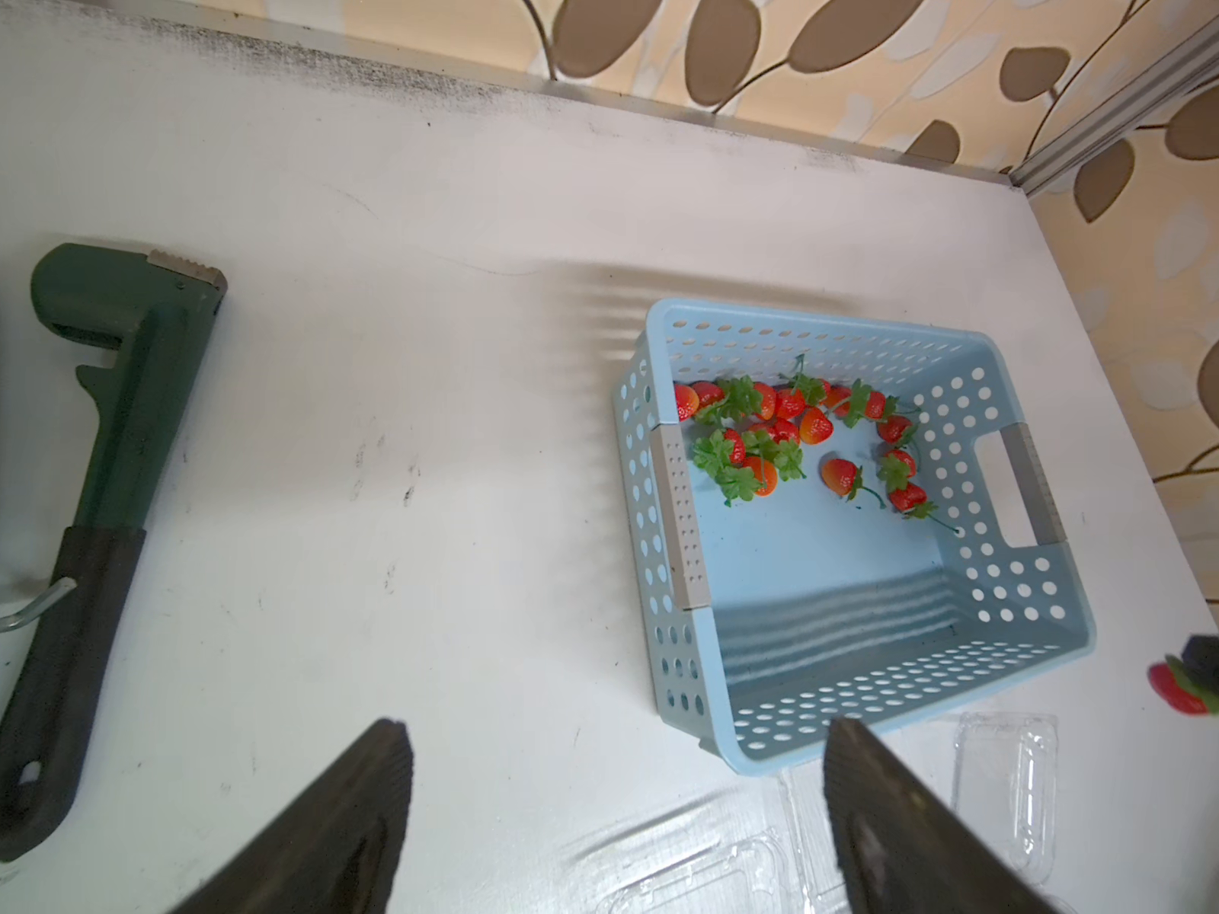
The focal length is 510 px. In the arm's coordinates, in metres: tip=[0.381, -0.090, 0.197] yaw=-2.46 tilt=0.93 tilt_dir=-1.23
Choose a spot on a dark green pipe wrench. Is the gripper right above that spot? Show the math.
Dark green pipe wrench: at (103, 492)
Going straight down, the gripper lands at: (468, 699)
Error right in the picture ≈ -0.156 m
Error up in the picture ≈ 0.076 m
Picture right, in the arm's axes = (cos(yaw), sin(yaw)) = (cos(-2.46), sin(-2.46)) = (-0.777, -0.630)
Picture up, in the arm's axes = (-sin(yaw), cos(yaw)) = (0.630, -0.777)
Move = error right × picture right + error up × picture up = -0.156 × (-0.777, -0.630) + 0.076 × (0.630, -0.777) = (0.169, 0.039) m
Goal = tip + move = (0.381, -0.090) + (0.169, 0.039) = (0.550, -0.051) m
Length of the move = √(0.169² + 0.039²) = 0.173 m
Lined up (within 0.02 m)? 0.173 ≥ 0.02, so no
